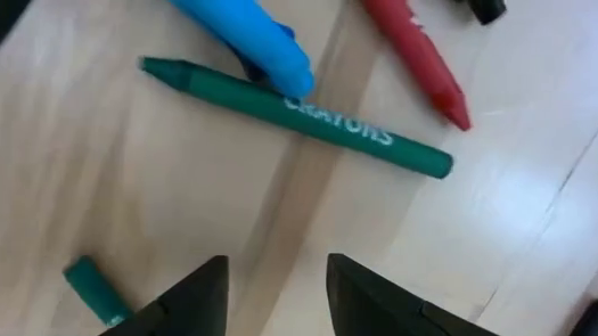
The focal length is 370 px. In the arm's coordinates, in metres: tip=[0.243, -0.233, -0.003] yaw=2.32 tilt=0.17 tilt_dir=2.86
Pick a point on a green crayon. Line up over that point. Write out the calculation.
Green crayon: at (301, 114)
Spot straight below the gripper: (276, 266)
Error right in the picture: about 0.004 m
Error up in the picture: about 0.045 m
Picture right, in the arm's axes = (cos(yaw), sin(yaw)) = (cos(2.32), sin(2.32)) = (-0.681, 0.732)
Picture up, in the arm's axes = (-sin(yaw), cos(yaw)) = (-0.732, -0.681)
Move = error right * picture right + error up * picture up = 0.004 * (-0.681, 0.732) + 0.045 * (-0.732, -0.681) = (-0.036, -0.028) m
Target = tip + move = (0.243, -0.233) + (-0.036, -0.028) = (0.207, -0.261) m
Distance to move = sqrt((-0.036)^2 + (-0.028)^2) = 0.046 m
Lined up before the move (within 0.02 m)? 0.046 >= 0.02, so no
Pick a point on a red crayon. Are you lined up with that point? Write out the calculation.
Red crayon: at (415, 57)
Spot straight below the gripper: (276, 266)
Error right in the picture: about 0.035 m
Error up in the picture: about 0.060 m
Picture right, in the arm's axes = (cos(yaw), sin(yaw)) = (cos(2.32), sin(2.32)) = (-0.681, 0.732)
Picture up, in the arm's axes = (-sin(yaw), cos(yaw)) = (-0.732, -0.681)
Move = error right * picture right + error up * picture up = 0.035 * (-0.681, 0.732) + 0.060 * (-0.732, -0.681) = (-0.068, -0.015) m
Target = tip + move = (0.243, -0.233) + (-0.068, -0.015) = (0.175, -0.248) m
Distance to move = sqrt((-0.068)^2 + (-0.015)^2) = 0.070 m
Lined up (within 0.02 m)? 0.070 >= 0.02, so no
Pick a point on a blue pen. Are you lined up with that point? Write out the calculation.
Blue pen: at (244, 27)
Spot straight below the gripper: (276, 266)
Error right in the picture: about -0.012 m
Error up in the picture: about 0.064 m
Picture right, in the arm's axes = (cos(yaw), sin(yaw)) = (cos(2.32), sin(2.32)) = (-0.681, 0.732)
Picture up, in the arm's axes = (-sin(yaw), cos(yaw)) = (-0.732, -0.681)
Move = error right * picture right + error up * picture up = -0.012 * (-0.681, 0.732) + 0.064 * (-0.732, -0.681) = (-0.039, -0.052) m
Target = tip + move = (0.243, -0.233) + (-0.039, -0.052) = (0.204, -0.285) m
Distance to move = sqrt((-0.039)^2 + (-0.052)^2) = 0.065 m
Lined up (within 0.02 m)? 0.065 >= 0.02, so no
